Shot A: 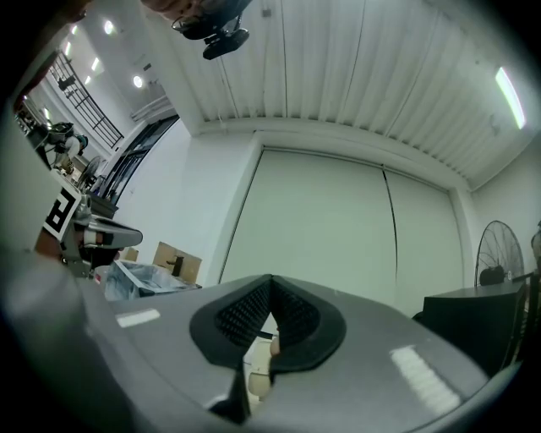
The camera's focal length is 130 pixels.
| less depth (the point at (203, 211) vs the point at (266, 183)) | point at (203, 211) |
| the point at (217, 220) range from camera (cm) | 109.5 |
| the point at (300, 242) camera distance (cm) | 115.4 |
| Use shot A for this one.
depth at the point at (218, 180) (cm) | 128.4 |
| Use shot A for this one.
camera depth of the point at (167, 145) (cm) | 183.2 |
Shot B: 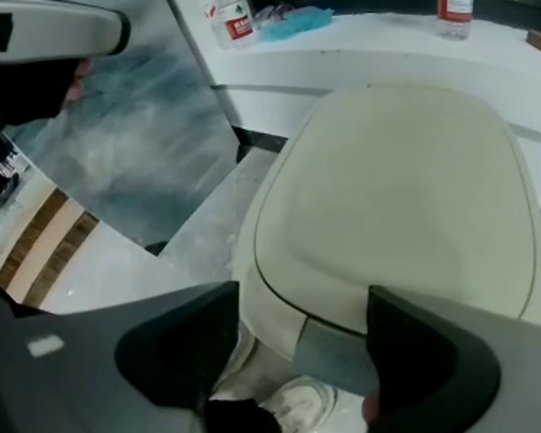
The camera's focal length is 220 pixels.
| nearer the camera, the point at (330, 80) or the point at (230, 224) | point at (330, 80) |
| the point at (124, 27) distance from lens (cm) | 36.3 |
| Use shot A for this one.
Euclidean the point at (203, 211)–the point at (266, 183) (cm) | 75.2 |
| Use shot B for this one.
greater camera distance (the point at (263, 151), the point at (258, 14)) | point at (263, 151) |
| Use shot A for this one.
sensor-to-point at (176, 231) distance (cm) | 109.0 |
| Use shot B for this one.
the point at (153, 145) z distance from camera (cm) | 57.3 |
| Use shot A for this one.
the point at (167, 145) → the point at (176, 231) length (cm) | 193.1 |
